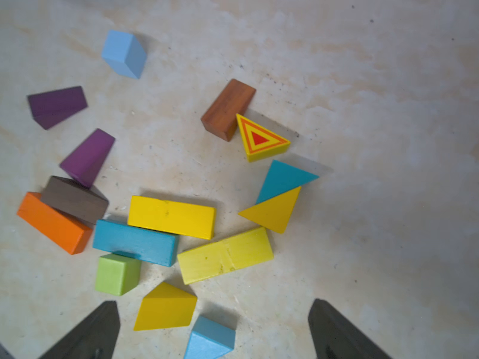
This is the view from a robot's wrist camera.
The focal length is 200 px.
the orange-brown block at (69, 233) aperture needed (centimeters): 2.9
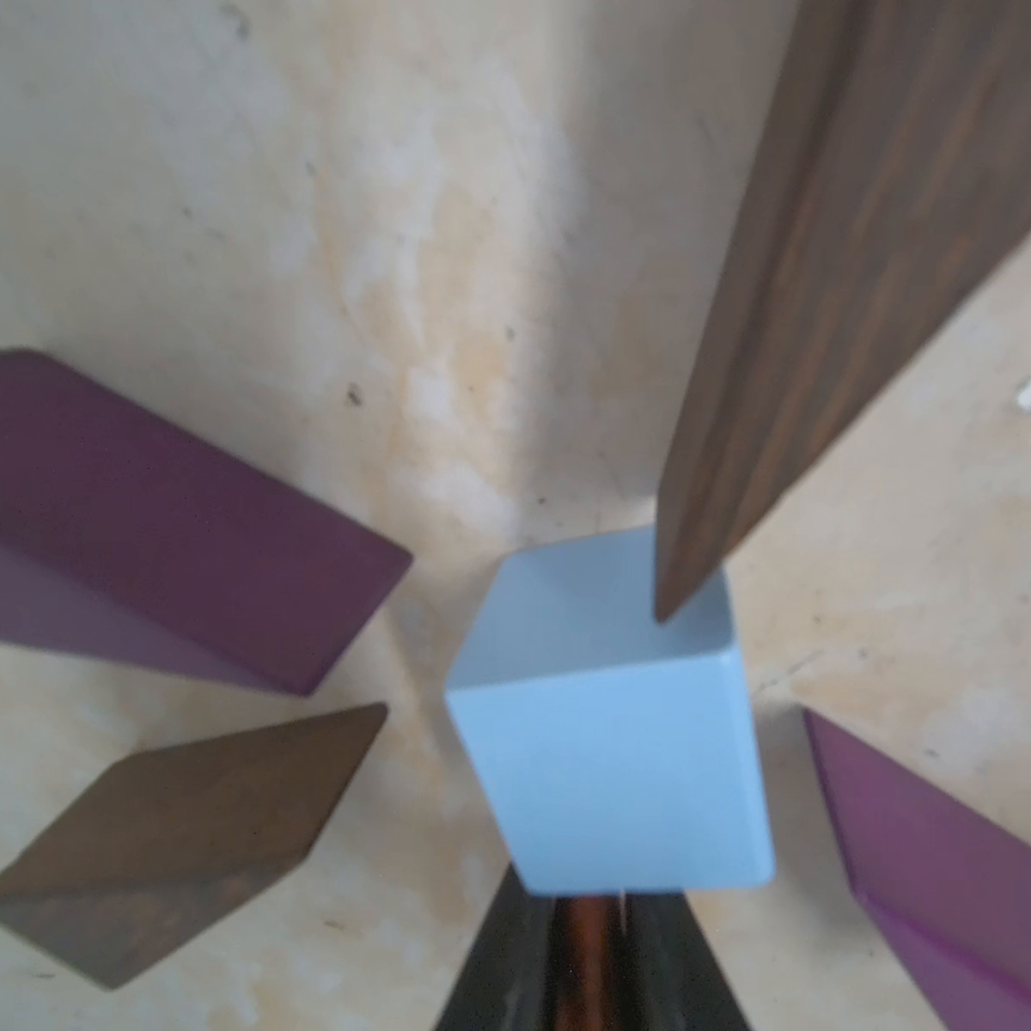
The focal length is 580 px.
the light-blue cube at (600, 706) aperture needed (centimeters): 2.8
